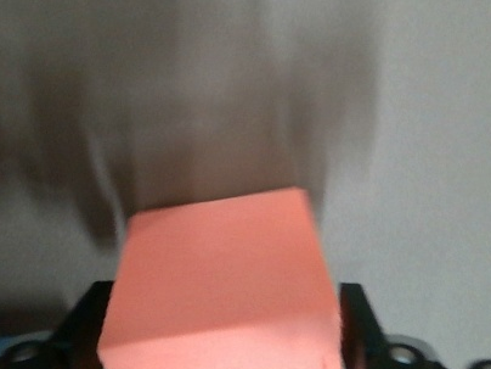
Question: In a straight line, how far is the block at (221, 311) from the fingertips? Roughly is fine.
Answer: 2 in

